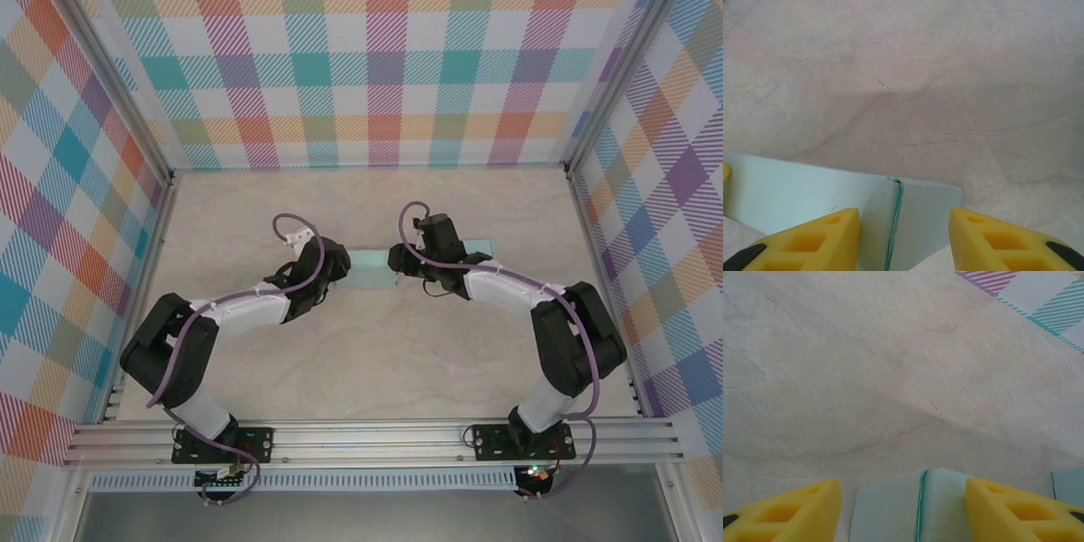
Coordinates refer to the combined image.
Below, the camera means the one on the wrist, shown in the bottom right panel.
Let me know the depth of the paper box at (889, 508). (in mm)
115

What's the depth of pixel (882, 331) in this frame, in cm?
24.8

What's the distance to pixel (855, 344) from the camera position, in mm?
226

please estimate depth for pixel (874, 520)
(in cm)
12.8

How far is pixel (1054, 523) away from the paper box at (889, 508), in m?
0.076

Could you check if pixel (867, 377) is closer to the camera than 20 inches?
Yes

